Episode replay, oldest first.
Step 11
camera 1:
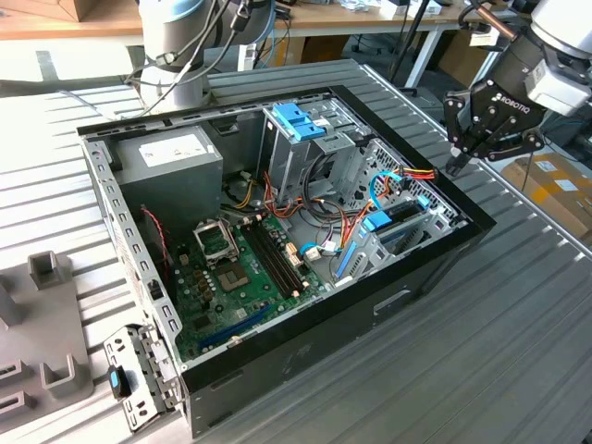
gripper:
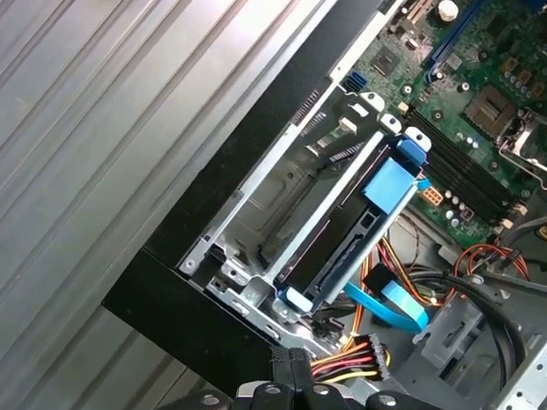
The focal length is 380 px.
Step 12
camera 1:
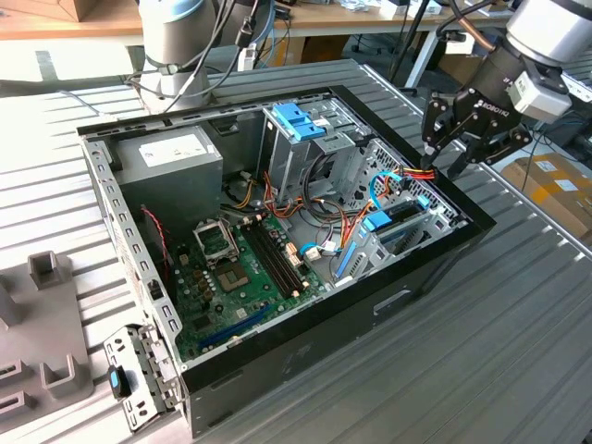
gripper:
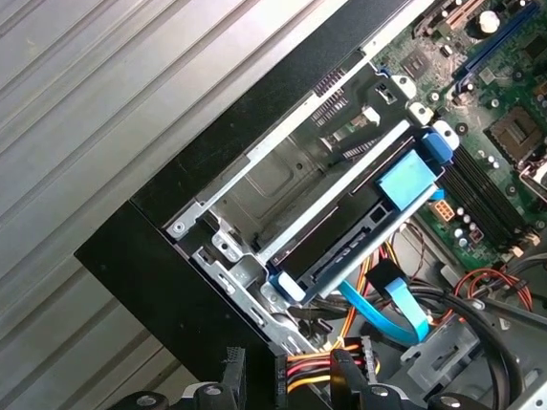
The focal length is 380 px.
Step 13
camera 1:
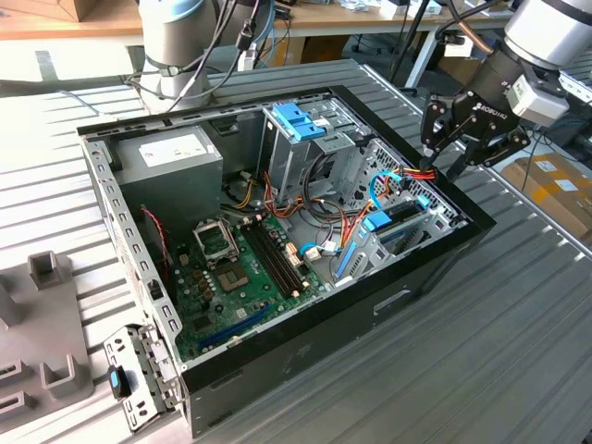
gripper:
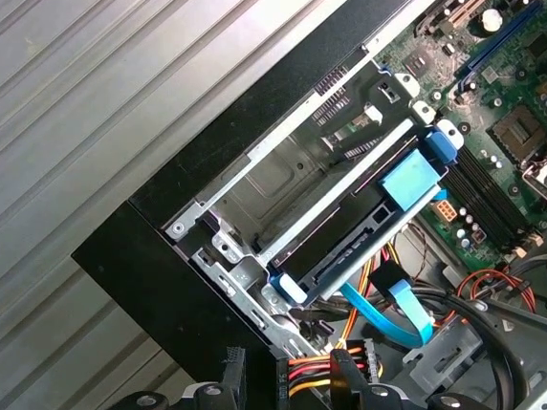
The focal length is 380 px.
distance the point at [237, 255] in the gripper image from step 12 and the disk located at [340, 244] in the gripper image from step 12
~2.1 in
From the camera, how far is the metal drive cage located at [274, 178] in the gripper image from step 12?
Somewhere near 13.7 in.
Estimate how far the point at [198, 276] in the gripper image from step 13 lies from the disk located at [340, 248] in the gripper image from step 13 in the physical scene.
That's roughly 2.9 in.
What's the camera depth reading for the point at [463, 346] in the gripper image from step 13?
Around 12.0 in.
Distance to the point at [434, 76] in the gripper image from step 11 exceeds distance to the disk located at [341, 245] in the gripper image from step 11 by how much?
5.5 in behind.
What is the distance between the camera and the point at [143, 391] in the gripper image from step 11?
Maybe 14.0 in.
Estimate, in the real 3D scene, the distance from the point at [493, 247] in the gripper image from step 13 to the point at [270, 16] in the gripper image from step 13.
Roughly 11.6 in in a straight line.
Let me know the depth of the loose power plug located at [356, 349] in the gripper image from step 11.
About 7.8 in from the camera.
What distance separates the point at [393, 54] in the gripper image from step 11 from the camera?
Around 14.2 in.
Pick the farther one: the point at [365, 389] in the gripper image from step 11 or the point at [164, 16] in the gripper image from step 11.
The point at [164, 16] in the gripper image from step 11 is deeper.
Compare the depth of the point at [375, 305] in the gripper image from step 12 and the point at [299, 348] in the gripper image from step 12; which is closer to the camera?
The point at [299, 348] in the gripper image from step 12, I think.
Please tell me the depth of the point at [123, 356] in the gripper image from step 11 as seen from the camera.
The camera is 14.0 in from the point at [123, 356] in the gripper image from step 11.
